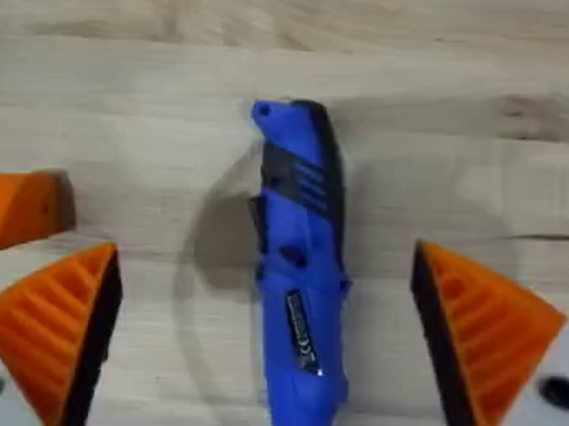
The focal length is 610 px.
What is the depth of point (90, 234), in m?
0.39
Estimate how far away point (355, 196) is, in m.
0.38
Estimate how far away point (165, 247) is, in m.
0.38
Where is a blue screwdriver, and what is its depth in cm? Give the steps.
Position in the image: (301, 203)
Opposite edges: (260, 291), (348, 287)
Apparent size = sqrt((348 - 260)^2 + (291 - 287)^2) = 88 px
Actual size: about 5.2 cm
Distance from the camera = focal length * actual size / apparent size = 610 * 5.2 / 88 = 36.0 cm
